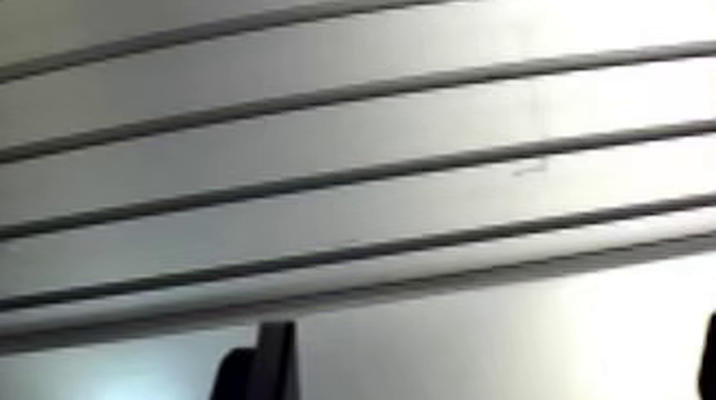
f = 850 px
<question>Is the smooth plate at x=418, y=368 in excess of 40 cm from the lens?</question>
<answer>Yes</answer>
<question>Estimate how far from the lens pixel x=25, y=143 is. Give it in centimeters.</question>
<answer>48 cm</answer>
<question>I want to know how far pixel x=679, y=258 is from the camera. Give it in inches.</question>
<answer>20 in</answer>
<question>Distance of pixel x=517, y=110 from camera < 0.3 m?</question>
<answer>No</answer>
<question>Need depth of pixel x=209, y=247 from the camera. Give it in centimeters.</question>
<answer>51 cm</answer>
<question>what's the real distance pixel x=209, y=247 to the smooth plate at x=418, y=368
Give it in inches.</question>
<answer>6 in</answer>
